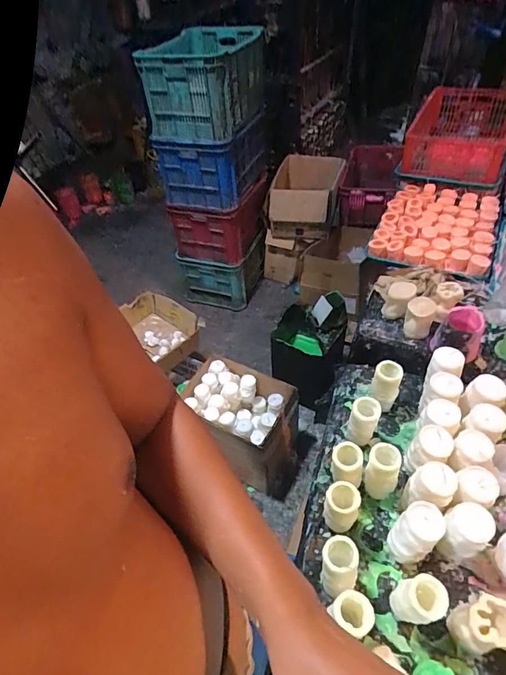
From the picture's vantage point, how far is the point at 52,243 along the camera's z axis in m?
0.271

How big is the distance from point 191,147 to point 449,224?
3.077 feet

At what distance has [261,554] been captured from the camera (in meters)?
0.329

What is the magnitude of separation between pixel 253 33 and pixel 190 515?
1.734 metres

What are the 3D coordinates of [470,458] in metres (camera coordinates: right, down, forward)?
(0.355, 0.197, 0.674)

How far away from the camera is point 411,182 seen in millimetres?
1400

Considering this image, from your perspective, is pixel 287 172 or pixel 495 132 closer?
pixel 495 132

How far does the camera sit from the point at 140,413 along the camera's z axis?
0.375 meters

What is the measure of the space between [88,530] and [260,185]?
1765 millimetres

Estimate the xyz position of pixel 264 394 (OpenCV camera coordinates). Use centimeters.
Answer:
(4.0, 19.4, 141.4)

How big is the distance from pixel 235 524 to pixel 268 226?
1724mm

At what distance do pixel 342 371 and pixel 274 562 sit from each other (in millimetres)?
661

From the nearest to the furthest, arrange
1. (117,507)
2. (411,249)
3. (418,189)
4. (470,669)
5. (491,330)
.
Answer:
1. (117,507)
2. (470,669)
3. (491,330)
4. (411,249)
5. (418,189)

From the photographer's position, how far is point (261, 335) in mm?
1915

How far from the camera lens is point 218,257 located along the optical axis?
6.081ft

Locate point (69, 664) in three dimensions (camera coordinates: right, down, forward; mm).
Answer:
(-108, 192, 242)

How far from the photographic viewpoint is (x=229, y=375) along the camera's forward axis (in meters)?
1.424

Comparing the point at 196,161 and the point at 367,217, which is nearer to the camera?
the point at 196,161

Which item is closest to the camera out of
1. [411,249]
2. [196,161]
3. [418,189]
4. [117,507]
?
[117,507]

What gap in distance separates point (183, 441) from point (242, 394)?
39.58 inches

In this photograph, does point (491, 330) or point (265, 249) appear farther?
point (265, 249)

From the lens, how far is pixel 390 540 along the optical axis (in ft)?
2.125

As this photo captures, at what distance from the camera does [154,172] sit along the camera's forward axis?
270.7 centimetres
